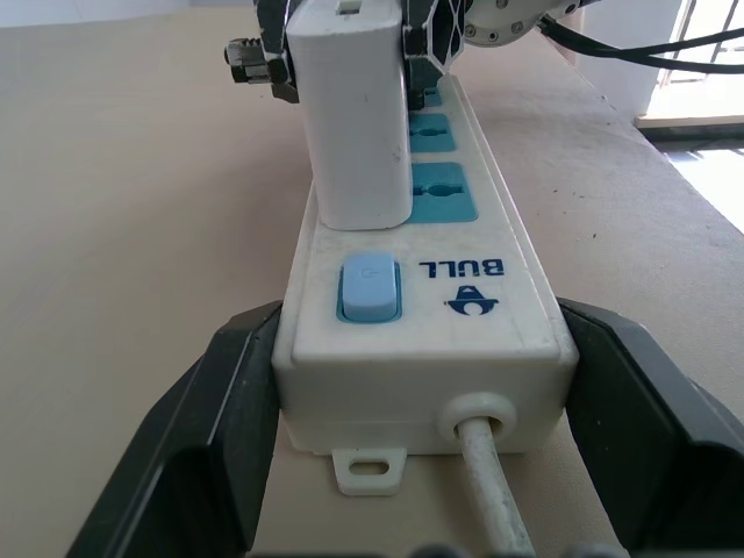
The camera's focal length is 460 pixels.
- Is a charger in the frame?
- Yes
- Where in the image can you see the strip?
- column 465, row 302
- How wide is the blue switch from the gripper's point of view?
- 12 mm
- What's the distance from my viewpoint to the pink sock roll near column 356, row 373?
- No pink sock roll in this image
